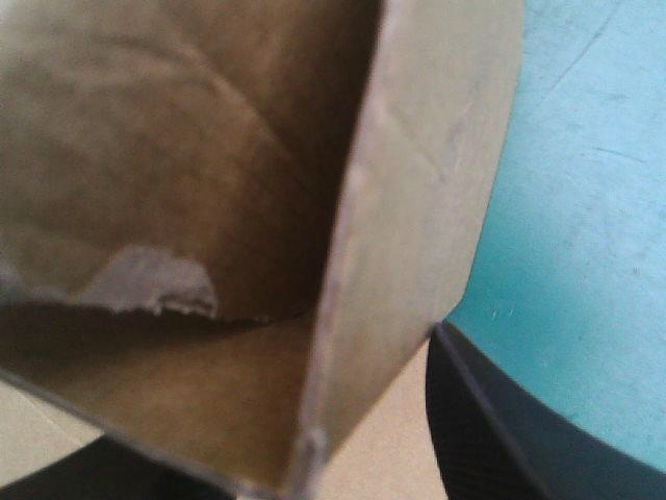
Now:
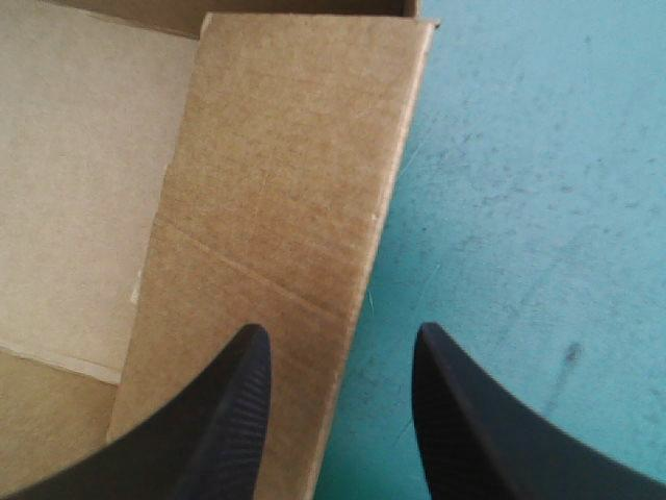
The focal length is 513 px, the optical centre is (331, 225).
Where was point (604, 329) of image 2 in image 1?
out of view
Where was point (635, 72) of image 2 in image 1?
out of view
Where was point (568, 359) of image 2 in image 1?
out of view
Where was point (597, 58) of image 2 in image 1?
out of view
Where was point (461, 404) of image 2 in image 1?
on the gripper
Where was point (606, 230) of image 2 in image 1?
out of view
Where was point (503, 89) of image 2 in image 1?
out of view
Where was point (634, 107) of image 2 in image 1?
out of view
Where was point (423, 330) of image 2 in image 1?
on the gripper
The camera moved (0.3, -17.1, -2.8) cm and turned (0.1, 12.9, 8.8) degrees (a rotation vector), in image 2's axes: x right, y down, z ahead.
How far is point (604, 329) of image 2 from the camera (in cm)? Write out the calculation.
In image 1: out of view, so can't triangulate
Estimated depth: about 23.6 cm
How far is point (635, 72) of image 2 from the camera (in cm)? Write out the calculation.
In image 1: out of view, so can't triangulate
Estimated depth: about 23.3 cm
